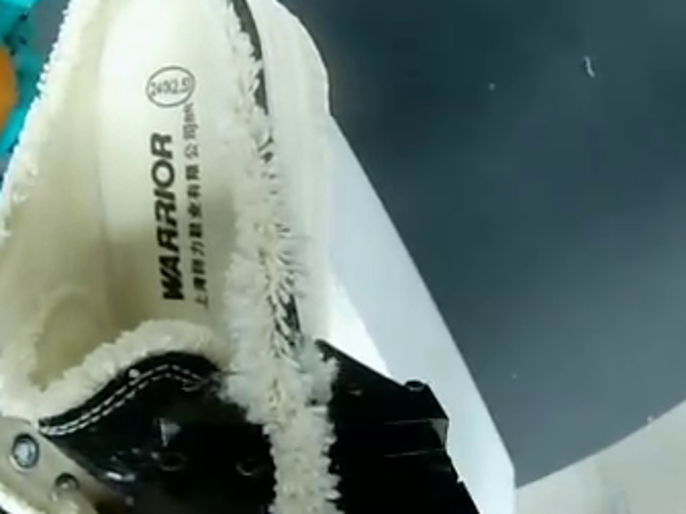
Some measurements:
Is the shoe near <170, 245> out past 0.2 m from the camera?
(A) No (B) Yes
(A)
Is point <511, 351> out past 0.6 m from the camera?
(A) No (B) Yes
(A)
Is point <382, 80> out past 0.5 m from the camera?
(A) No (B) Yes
(A)
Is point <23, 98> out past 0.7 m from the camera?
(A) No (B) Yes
(B)
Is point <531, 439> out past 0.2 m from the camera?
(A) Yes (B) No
(A)
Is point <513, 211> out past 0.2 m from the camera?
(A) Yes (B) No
(A)
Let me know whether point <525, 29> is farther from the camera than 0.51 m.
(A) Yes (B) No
(B)
